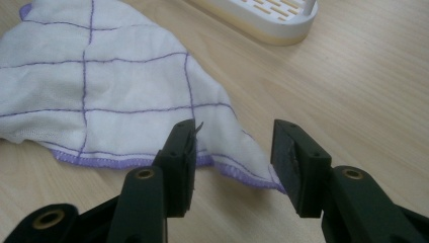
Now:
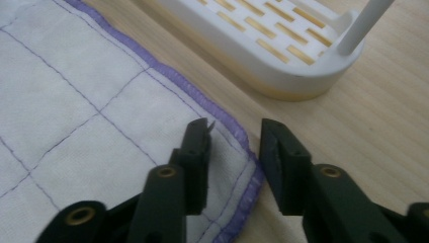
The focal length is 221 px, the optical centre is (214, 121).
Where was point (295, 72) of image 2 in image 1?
[282, 23]
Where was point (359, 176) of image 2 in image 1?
[319, 78]
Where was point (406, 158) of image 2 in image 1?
[344, 71]
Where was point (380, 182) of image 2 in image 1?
[330, 81]
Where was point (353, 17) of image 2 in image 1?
out of view
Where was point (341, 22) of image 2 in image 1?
out of view
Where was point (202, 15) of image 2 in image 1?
out of view
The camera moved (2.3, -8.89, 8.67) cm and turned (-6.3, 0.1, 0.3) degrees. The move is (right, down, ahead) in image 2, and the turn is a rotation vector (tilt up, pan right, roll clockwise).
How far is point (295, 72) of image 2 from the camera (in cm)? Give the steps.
Same point in image 1: (282, 23)
Lens distortion: small
Corrected for the turn = (282, 23) rotated by (6.3, -0.1, -0.3) degrees = (285, -8)
Disparity in y = -8 - 72 = -80 px
Pixels from centre = -8 - 121 = -129 px
Depth = (focal length * move down - pixels from centre * move ahead) / disparity = (221 * (-8.89) - (-129) * 8.67) / (-80) = (-1964.69 - (-1118.43)) / (-80) = -846.26 / (-80) = 10.6 cm
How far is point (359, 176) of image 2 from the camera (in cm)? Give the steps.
Same point in image 1: (319, 78)
Lens distortion: small
Corrected for the turn = (319, 78) rotated by (6.3, -0.1, -0.3) degrees = (321, 52)
Disparity in y = 52 - 176 = -124 px
Pixels from centre = 52 - 121 = -69 px
Depth = (focal length * move down - pixels from centre * move ahead) / disparity = (221 * (-8.89) - (-69) * 8.67) / (-124) = (-1964.69 - (-598.23)) / (-124) = -1366.46 / (-124) = 11.0 cm
